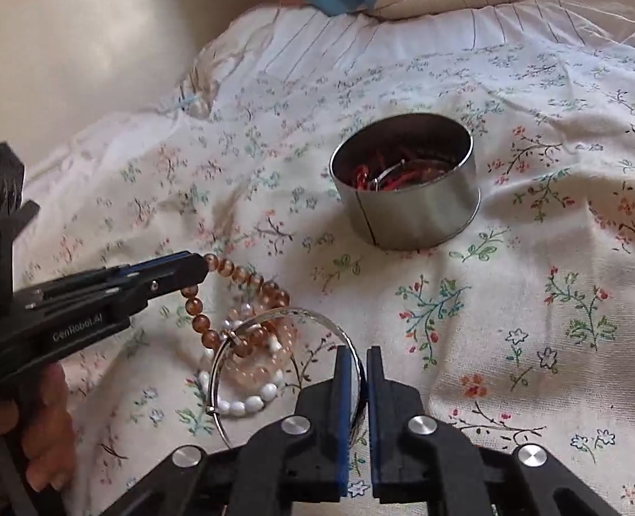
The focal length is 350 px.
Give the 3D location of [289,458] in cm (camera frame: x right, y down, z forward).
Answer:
(-0.7, 4.5, 6.9)

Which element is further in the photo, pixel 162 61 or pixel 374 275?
pixel 162 61

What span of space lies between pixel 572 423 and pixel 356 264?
0.522 ft

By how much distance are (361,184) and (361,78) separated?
34.0 centimetres

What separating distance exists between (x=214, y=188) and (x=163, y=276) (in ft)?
0.806

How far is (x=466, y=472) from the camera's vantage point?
5.7 centimetres

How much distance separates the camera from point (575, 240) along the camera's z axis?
146 millimetres

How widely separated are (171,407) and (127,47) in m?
0.947

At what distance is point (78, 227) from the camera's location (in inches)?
15.44

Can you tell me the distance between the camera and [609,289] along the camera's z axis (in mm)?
120

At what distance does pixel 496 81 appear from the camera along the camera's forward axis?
0.308m

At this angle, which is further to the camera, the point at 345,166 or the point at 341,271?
the point at 345,166

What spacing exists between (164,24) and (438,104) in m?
0.903

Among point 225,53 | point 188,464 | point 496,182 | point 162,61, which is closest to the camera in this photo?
point 188,464

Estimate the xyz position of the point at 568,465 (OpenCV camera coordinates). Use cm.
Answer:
(8.7, 7.4, 8.3)

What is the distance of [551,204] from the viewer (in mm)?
169

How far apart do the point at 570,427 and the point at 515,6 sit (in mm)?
774

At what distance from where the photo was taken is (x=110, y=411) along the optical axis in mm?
178

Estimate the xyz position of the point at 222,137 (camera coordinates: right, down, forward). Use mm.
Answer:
(-163, -200, 547)

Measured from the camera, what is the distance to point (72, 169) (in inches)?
18.77

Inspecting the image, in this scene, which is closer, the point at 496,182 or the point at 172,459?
the point at 172,459

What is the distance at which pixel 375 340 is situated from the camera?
177 mm

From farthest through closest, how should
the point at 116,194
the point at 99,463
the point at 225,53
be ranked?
the point at 225,53
the point at 116,194
the point at 99,463
